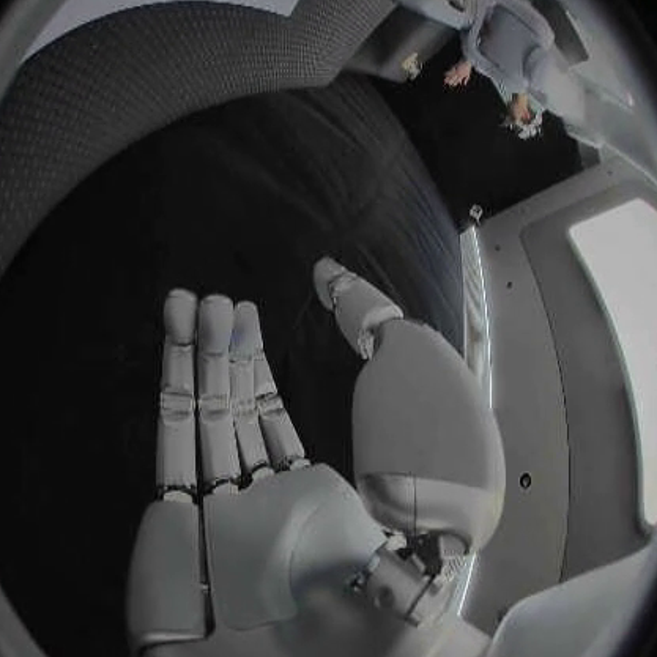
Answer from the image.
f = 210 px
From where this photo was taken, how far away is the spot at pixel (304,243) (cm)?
80.1 cm
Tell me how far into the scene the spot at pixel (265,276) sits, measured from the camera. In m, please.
0.663 m
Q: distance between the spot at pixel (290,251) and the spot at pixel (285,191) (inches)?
9.0 in
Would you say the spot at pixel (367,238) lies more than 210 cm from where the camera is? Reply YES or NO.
NO
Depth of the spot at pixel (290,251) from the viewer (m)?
0.749 m
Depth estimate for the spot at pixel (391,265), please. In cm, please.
120.2 cm
